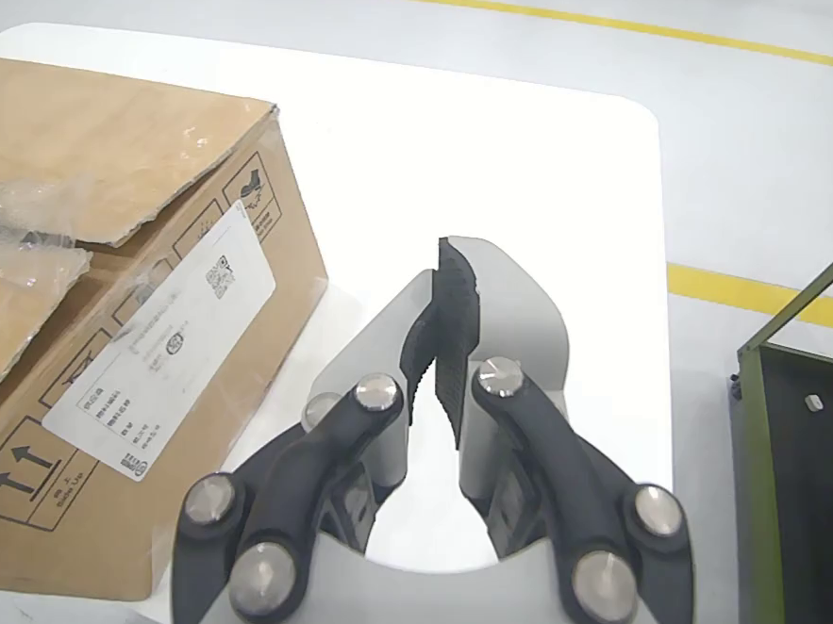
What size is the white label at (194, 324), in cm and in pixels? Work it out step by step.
Physical span ≈ 13.0 cm
Edge pixels: (89, 453), (260, 245)
Apparent span = √((260 − 89)² + (453 − 245)²) = 269 px
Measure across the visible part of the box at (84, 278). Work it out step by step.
Physical span ≈ 27.5 cm
Edge pixels: (58, 593), (101, 74)
Apparent span = √((101 − 58)² + (593 − 74)²) = 521 px
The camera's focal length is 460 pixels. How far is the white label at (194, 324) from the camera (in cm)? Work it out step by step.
Distance from the camera = focal length × physical span ÷ apparent span = 460 × 13.0 ÷ 269 = 22.2 cm
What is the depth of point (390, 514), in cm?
27.5
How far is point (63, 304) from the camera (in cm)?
17.9
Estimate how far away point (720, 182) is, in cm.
141.4
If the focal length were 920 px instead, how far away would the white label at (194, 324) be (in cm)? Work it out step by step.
Distance from the camera = focal length × physical span ÷ apparent span = 920 × 13.0 ÷ 269 = 44.5 cm
